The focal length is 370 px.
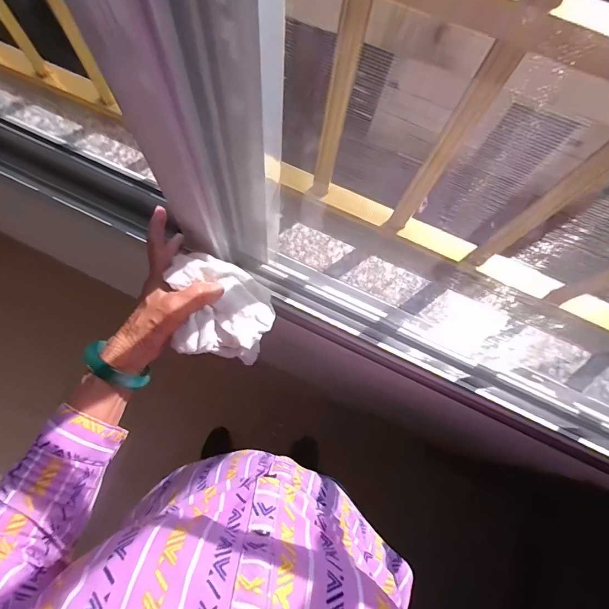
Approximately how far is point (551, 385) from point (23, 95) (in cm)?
95.8

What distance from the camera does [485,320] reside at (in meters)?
0.567

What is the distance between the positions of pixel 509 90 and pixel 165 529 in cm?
53.2

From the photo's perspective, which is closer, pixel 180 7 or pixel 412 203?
pixel 180 7

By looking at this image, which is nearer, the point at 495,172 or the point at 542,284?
the point at 495,172

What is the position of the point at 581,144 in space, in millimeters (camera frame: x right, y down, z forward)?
(305, -176, 459)

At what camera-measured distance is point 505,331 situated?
22.15 inches

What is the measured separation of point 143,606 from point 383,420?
68.6 centimetres

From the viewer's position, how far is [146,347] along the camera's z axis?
0.328 metres

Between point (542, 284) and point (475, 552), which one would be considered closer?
point (542, 284)

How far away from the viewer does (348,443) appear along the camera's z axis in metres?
0.829

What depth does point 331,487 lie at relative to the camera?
425 mm

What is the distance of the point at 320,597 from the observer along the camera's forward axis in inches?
8.46

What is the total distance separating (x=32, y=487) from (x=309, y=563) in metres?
0.229

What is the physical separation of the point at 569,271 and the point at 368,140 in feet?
1.053

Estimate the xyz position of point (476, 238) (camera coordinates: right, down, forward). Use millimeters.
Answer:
(237, -90, 554)

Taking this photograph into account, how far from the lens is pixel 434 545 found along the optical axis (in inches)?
26.60

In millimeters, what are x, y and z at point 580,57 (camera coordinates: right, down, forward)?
(256, -230, 390)

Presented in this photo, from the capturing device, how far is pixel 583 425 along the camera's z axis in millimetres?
436

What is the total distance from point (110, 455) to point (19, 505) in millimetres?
77

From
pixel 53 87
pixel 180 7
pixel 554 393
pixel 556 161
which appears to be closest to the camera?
pixel 180 7

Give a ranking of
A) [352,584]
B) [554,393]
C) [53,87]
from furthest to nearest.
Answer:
[53,87] > [554,393] > [352,584]

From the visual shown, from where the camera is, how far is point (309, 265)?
56.3 cm
